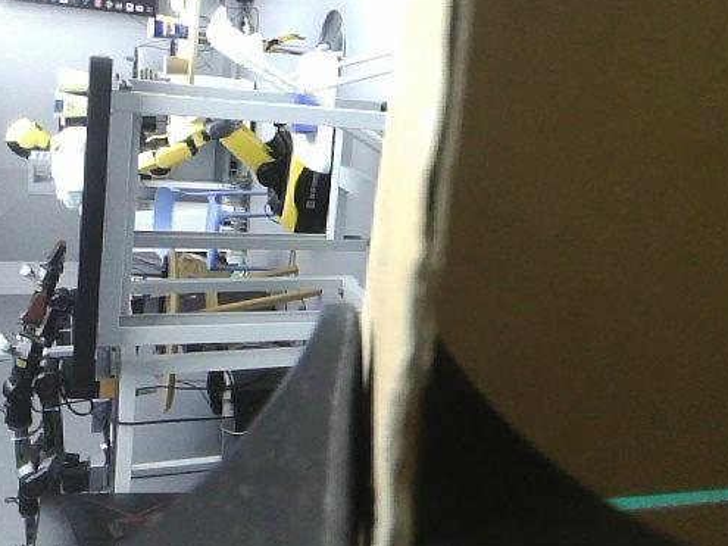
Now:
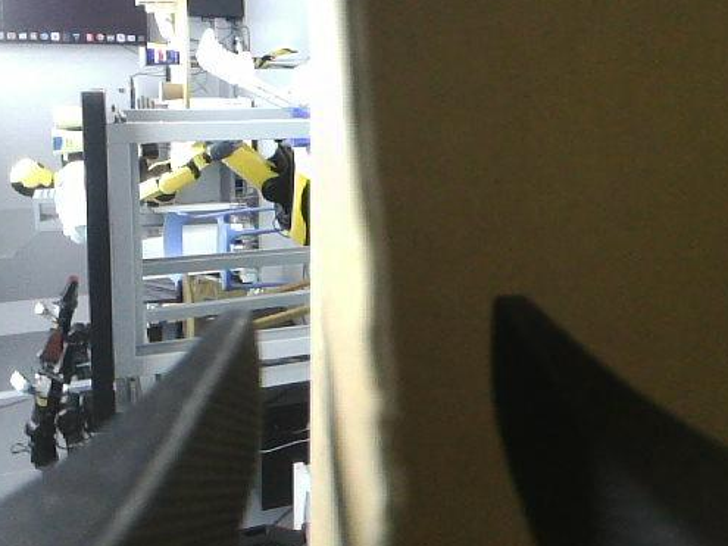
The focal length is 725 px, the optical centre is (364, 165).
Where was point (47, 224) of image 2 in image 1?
[40, 186]
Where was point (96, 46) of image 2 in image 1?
[104, 13]
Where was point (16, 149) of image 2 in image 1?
[15, 108]
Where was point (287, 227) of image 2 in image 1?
[278, 213]
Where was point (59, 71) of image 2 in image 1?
[65, 34]
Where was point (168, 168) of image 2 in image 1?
[165, 142]
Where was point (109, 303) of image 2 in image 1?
[98, 271]
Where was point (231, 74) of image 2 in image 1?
[239, 54]
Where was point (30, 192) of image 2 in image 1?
[25, 152]
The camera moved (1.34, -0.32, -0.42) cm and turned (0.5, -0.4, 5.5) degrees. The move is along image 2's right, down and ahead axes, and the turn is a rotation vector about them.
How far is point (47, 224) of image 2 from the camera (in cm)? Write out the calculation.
Match in image 1: (40, 186)
Lens distortion: small
With the camera's turn undone = (40, 186) rotated by (-0.5, 0.4, -5.5) degrees = (50, 223)
Shift in x = 50 - 47 = 3 px, too small to triangulate
Depth by eye ≈ 247.7 cm
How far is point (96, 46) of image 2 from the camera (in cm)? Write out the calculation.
Match in image 1: (104, 13)
Lens distortion: small
With the camera's turn undone = (104, 13) rotated by (-0.5, 0.4, -5.5) degrees = (97, 45)
Shift in x = 97 - 96 = 1 px, too small to triangulate
Depth by eye ≈ 530.4 cm
